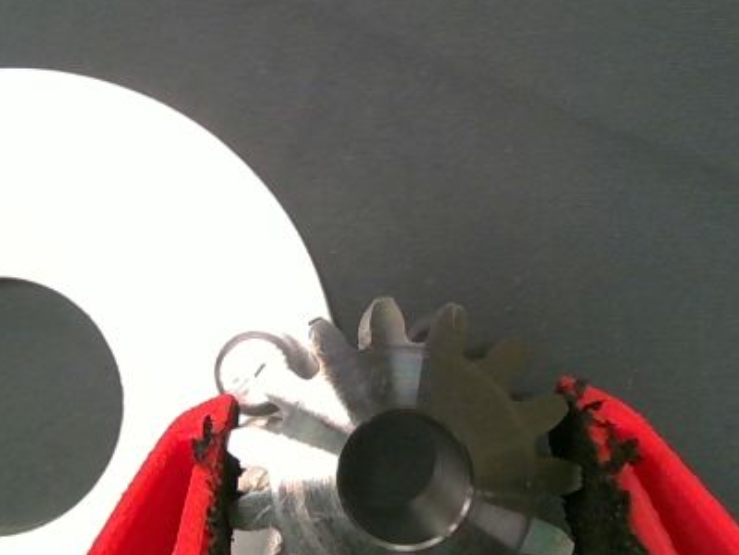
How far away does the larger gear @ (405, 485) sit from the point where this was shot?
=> 0.085 m
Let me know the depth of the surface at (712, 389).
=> 0.162 m
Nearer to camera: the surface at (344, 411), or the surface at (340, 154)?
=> The surface at (344, 411)
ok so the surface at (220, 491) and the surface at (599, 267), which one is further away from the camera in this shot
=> The surface at (599, 267)
